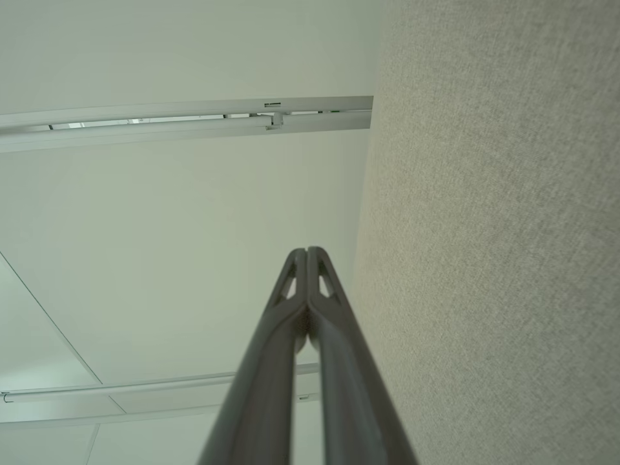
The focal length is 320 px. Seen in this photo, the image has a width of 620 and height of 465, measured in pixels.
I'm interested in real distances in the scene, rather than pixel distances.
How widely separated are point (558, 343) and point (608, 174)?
0.079m

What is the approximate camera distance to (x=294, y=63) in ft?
2.032

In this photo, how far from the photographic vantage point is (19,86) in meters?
0.558

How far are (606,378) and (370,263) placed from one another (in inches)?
11.83

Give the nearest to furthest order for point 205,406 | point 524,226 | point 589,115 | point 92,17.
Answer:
1. point 589,115
2. point 524,226
3. point 92,17
4. point 205,406

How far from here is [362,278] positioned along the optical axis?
47.8 cm

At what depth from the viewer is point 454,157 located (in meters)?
0.220

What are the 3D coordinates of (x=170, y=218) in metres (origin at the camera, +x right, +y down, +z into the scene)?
(-0.345, -0.034, 0.767)

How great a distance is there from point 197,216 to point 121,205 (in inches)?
6.88

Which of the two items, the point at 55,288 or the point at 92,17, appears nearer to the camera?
the point at 92,17

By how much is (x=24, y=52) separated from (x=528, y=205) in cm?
78.4

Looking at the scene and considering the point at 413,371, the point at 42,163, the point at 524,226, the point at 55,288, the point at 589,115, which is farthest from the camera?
the point at 55,288

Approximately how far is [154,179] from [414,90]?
612 millimetres

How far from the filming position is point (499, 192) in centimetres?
18.0

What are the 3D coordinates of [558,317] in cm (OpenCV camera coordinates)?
(11.3, 3.9, 14.9)

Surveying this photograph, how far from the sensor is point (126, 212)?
0.737 meters

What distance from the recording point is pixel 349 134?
72.1 cm

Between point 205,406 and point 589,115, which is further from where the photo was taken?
point 205,406

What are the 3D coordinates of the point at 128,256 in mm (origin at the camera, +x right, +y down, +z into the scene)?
(-478, 64, 815)

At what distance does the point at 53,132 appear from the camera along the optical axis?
0.596 m

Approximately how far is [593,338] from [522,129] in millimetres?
100

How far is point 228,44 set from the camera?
1.911 feet

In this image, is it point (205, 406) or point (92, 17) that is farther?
point (205, 406)
